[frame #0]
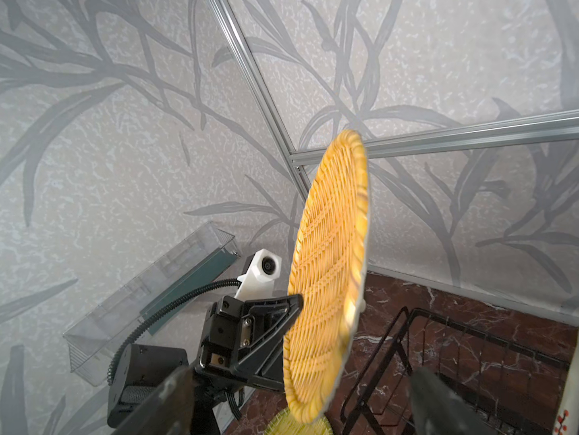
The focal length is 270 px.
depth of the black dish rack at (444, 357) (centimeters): 56.2
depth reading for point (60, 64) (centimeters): 51.8
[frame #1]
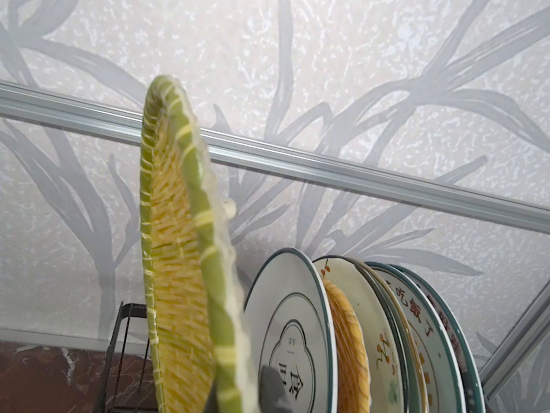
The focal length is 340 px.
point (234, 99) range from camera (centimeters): 45.2
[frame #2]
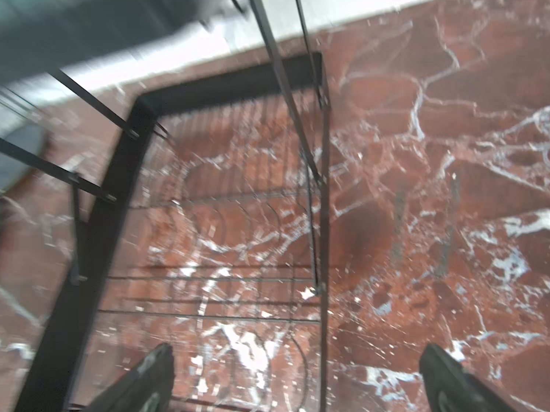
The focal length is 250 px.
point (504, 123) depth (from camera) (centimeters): 25.5
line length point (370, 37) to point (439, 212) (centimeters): 27.5
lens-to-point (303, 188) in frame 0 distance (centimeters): 85.7
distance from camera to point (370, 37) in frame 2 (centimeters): 37.0
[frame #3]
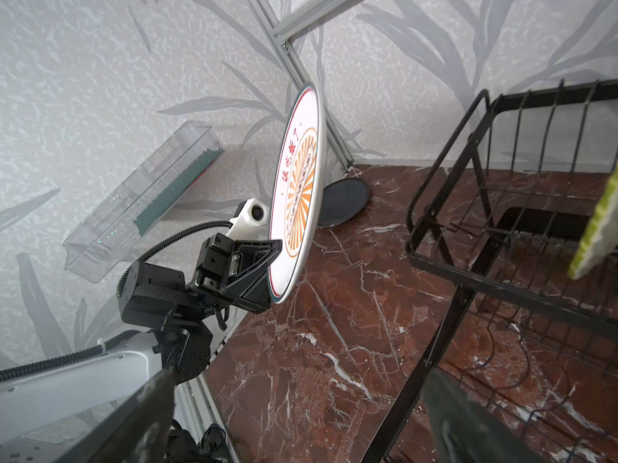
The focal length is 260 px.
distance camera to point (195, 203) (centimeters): 64.5
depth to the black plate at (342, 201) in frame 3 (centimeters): 74.0
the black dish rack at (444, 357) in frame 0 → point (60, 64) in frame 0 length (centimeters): 92.4
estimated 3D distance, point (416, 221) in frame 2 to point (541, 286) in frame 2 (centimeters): 11.0
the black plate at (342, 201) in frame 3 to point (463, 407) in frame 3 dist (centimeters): 67.8
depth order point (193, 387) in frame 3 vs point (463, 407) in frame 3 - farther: point (193, 387) in frame 3
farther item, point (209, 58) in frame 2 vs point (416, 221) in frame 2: point (209, 58) in frame 2
